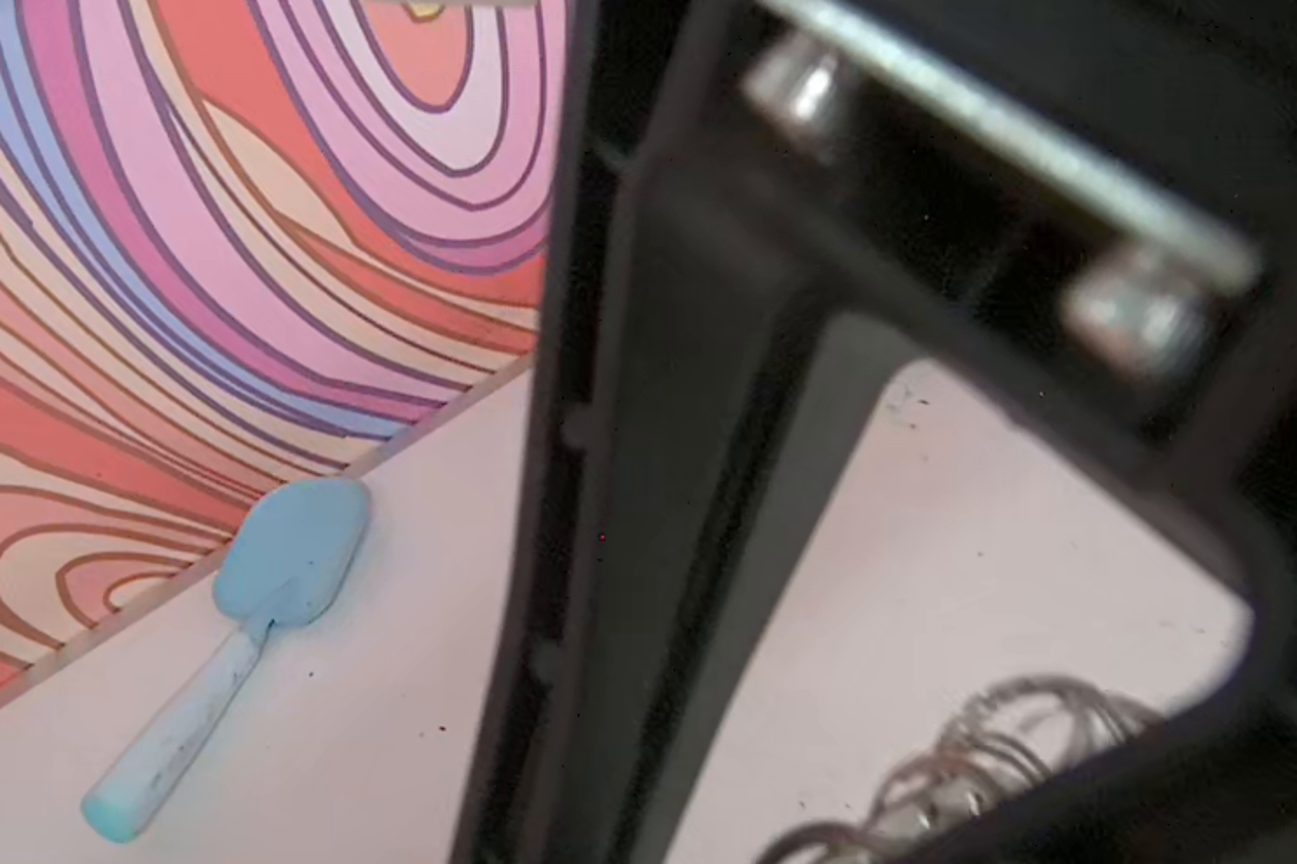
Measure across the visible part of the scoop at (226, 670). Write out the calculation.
True size ≈ 19.2 cm
Edge pixels: (129, 840), (335, 479)
Apparent size = √((335 − 129)² + (840 − 479)²) = 416 px
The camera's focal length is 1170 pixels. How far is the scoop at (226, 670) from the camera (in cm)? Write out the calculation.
Depth = focal length × true size / apparent size = 1170 × 19.2 / 416 = 54.0 cm
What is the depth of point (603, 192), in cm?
7.3
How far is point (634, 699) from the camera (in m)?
0.078
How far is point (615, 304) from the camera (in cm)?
7.0
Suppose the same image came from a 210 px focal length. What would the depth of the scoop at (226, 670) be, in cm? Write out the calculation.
Depth = focal length × true size / apparent size = 210 × 19.2 / 416 = 9.7 cm
